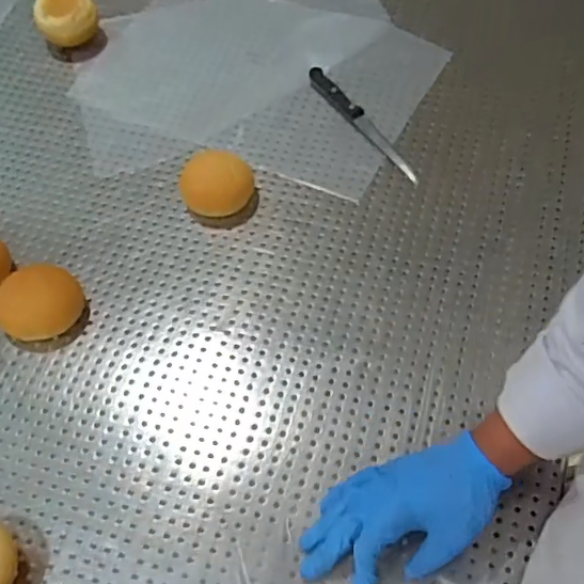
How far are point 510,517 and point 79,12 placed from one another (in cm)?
80.8

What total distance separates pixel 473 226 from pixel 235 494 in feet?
1.243

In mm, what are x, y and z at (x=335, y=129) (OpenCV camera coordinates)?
(53, -188, 788)

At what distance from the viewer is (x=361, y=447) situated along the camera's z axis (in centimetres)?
54.8

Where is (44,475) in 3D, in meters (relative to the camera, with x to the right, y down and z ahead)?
(-0.225, 0.169, 0.544)

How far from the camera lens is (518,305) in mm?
619

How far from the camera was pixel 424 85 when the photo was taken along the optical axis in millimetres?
806

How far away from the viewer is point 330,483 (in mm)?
532

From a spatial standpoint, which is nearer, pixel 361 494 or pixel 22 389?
pixel 361 494

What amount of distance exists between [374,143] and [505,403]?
1.288 feet

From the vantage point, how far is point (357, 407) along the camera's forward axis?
0.570 m

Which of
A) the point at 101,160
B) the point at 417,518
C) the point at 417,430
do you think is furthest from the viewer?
the point at 101,160

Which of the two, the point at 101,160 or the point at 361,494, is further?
the point at 101,160

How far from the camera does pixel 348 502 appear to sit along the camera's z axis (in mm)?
485

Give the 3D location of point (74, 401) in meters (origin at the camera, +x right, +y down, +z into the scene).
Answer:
(-0.209, 0.108, 0.585)

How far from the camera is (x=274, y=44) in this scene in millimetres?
864

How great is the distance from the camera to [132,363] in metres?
0.613

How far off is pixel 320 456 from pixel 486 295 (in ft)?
0.779

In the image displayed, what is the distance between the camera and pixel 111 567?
496mm

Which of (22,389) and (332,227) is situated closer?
(22,389)

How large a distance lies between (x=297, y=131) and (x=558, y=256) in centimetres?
34.0

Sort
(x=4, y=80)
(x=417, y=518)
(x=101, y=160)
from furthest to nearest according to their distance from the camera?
(x=4, y=80) → (x=101, y=160) → (x=417, y=518)

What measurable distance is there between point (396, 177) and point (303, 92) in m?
0.186
